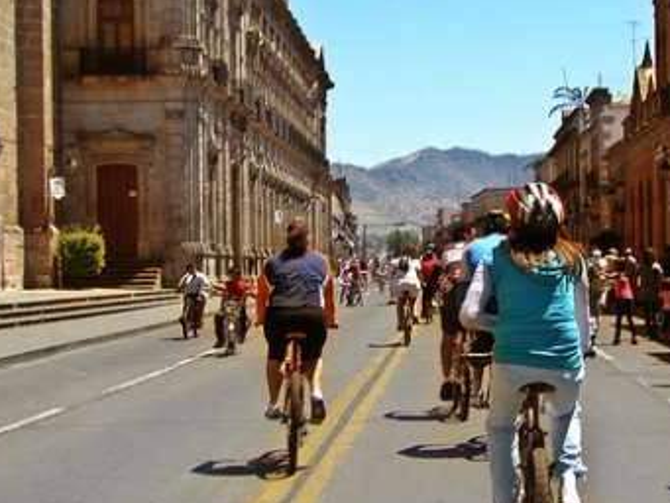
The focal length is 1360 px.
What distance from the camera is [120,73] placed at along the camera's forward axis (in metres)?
50.4

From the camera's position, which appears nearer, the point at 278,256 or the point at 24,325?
the point at 278,256

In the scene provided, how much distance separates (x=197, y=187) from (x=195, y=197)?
1.50ft

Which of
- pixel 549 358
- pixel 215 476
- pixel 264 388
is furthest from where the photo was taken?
pixel 264 388

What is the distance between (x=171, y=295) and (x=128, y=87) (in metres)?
8.46

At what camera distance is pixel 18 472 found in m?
9.96

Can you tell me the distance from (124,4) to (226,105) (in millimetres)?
9133

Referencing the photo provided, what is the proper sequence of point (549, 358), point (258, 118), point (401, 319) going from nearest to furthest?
point (549, 358) → point (401, 319) → point (258, 118)

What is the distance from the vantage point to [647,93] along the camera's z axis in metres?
50.4

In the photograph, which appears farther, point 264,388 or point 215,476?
point 264,388

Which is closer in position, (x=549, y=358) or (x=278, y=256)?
(x=549, y=358)

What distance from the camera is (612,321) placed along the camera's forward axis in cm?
3473

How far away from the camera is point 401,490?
8.80 meters

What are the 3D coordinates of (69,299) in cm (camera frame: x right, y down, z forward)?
(-700, 128, 3638)

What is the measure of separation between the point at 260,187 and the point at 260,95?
4846 mm

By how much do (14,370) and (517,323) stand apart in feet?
51.4

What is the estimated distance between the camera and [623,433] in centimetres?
1179

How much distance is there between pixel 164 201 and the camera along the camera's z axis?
166 ft

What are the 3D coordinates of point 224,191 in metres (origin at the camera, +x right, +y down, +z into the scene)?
(-4.73, -2.58, 59.04)

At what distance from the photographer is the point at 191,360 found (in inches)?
851

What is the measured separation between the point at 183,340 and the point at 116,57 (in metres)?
25.6

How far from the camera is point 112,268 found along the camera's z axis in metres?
49.9

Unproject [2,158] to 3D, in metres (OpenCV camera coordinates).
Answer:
(-9.55, -2.68, 39.86)
